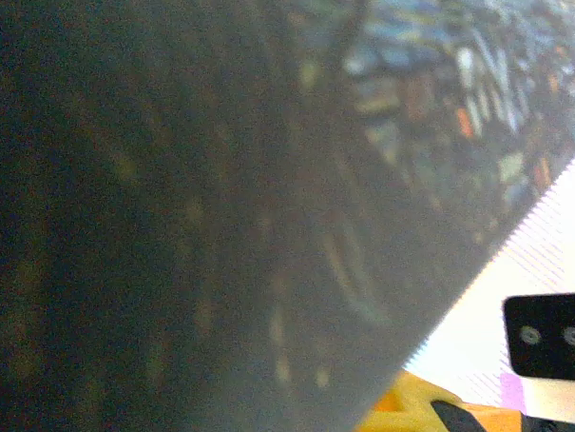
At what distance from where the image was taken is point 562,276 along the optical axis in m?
0.494

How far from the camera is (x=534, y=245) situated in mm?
502

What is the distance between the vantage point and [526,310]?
0.650ft

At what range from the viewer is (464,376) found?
52.0 centimetres

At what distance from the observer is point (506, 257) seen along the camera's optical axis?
0.511m

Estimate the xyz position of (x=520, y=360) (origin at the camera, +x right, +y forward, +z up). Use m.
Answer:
(0.122, 0.196, -0.076)

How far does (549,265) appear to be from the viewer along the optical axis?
0.497m

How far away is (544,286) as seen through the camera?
0.499m

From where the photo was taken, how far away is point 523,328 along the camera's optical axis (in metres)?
0.198

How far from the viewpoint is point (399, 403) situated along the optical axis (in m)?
0.061
